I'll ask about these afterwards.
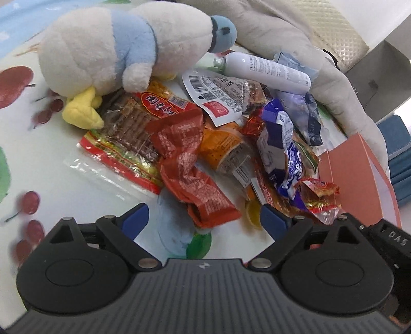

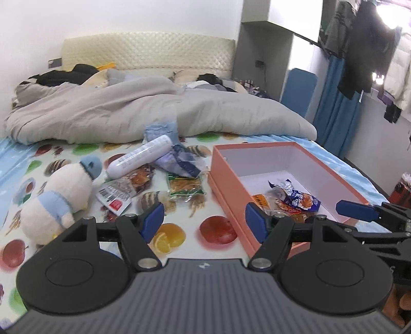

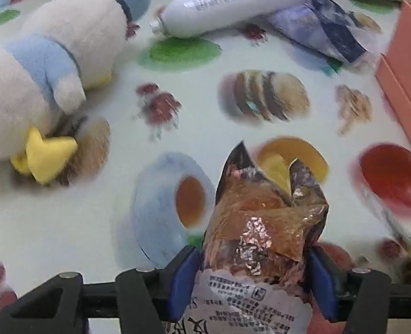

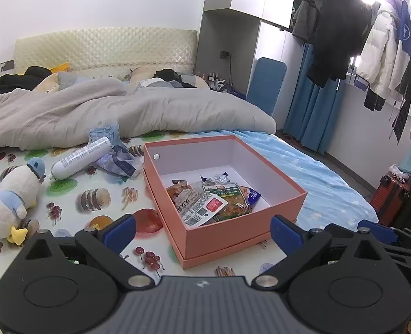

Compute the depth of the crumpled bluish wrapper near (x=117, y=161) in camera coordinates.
0.604 m
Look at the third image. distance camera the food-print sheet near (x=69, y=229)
0.255 m
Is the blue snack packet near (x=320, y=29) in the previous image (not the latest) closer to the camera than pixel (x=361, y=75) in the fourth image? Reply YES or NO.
YES
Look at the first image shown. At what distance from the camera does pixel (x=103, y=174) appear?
0.159 m
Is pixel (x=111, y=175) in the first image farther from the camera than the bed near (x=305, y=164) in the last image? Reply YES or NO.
NO
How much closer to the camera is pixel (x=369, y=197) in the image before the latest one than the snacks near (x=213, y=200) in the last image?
0.186 m
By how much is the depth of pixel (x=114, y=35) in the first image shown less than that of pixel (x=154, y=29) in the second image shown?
1.391 m
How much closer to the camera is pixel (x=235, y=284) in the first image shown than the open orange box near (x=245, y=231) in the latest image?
0.354 m
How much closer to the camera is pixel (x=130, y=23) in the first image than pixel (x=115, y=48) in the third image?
0.197 m
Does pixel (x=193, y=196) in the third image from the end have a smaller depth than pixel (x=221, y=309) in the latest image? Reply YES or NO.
NO
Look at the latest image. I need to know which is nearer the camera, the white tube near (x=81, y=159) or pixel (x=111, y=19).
the white tube near (x=81, y=159)
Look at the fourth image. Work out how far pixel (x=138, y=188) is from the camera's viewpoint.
0.587 m
